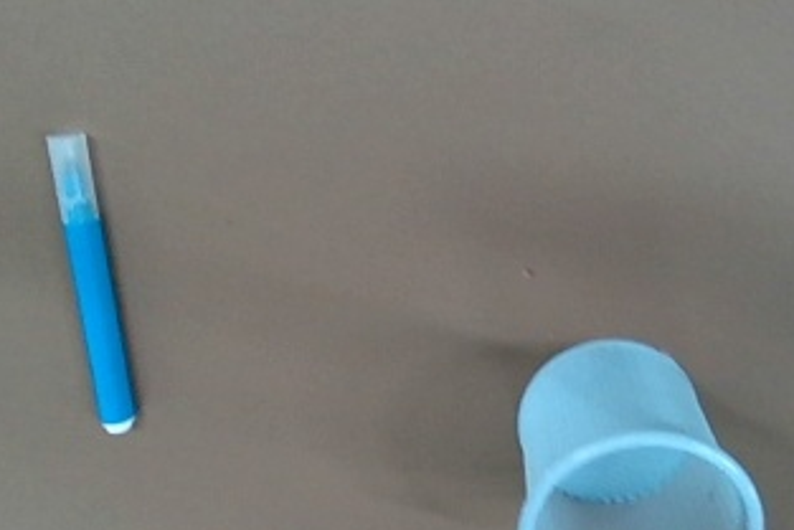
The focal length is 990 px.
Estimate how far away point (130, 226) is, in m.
0.417
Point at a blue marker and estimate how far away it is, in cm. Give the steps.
Pixel: (67, 150)
Edge pixels: (65, 135), (121, 432)
Span in the image = sqrt((121 - 65)^2 + (432 - 135)^2) = 302 px
Physical span ≈ 13.1 cm
Distance from the camera = focal length * physical span / span in the image = 990 * 13.1 / 302 = 42.9 cm
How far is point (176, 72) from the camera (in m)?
0.388
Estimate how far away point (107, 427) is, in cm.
44.6
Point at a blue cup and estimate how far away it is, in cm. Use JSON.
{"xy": [643, 518], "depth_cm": 44.5}
